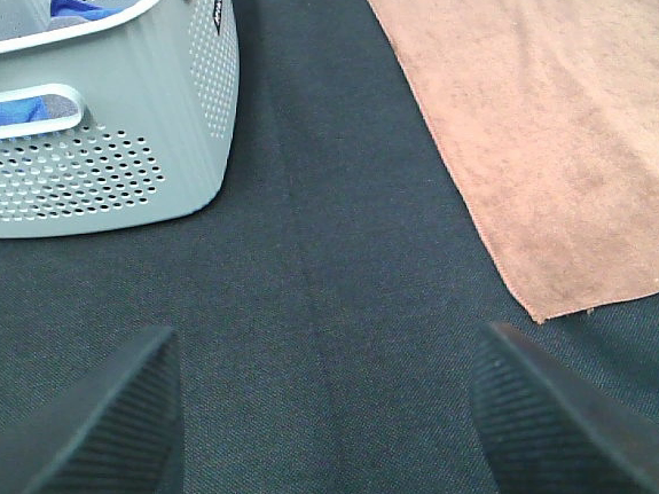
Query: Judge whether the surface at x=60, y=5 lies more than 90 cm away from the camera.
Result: No
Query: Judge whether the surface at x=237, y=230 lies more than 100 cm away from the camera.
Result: No
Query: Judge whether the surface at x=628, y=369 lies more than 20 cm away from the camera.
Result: Yes
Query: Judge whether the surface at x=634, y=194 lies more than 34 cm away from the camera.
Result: Yes
